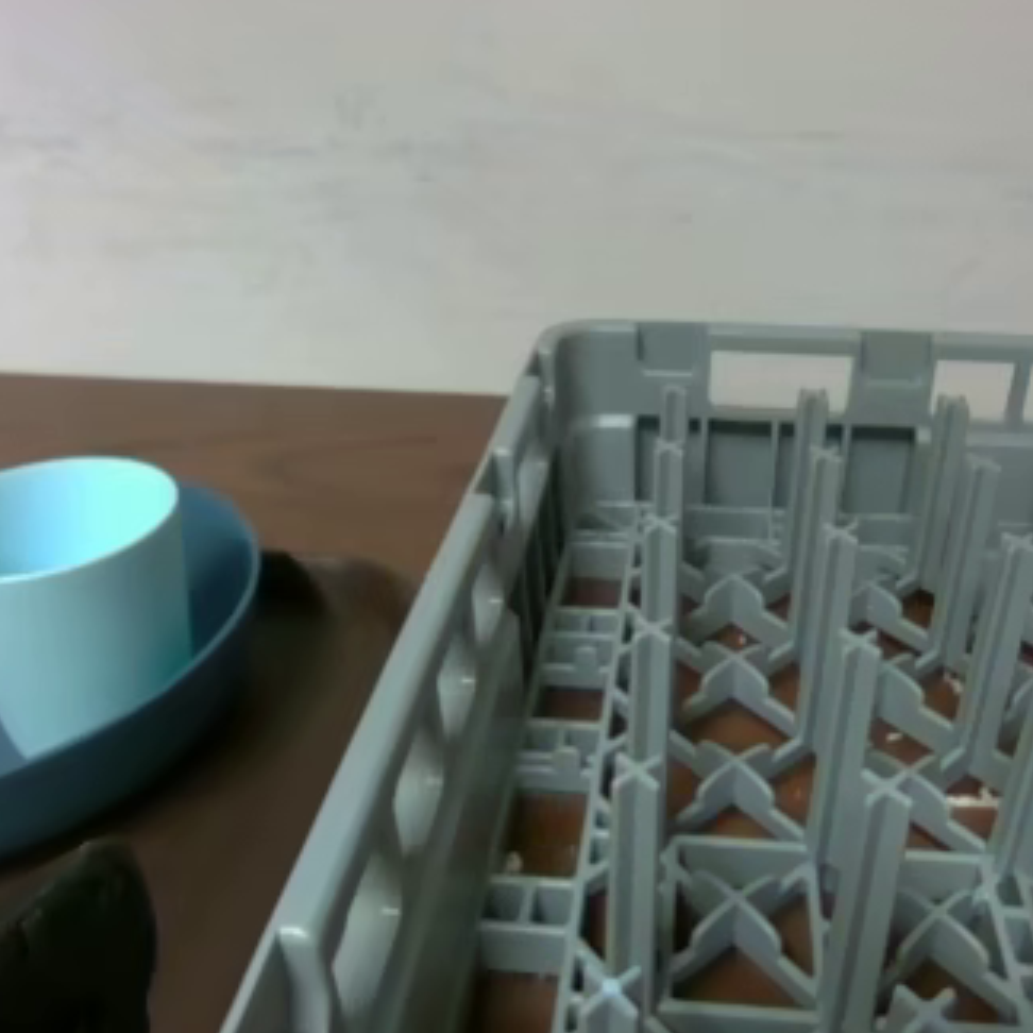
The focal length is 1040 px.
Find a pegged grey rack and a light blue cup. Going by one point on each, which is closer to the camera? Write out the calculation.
Pegged grey rack: at (849, 658), depth ≈ 26.4 cm
Light blue cup: at (90, 600), depth ≈ 29.2 cm
Compare the depths: 26.4 < 29.2
Answer: pegged grey rack
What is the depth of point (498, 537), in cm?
31.4
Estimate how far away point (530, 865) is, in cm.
30.9
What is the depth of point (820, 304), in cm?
57.1
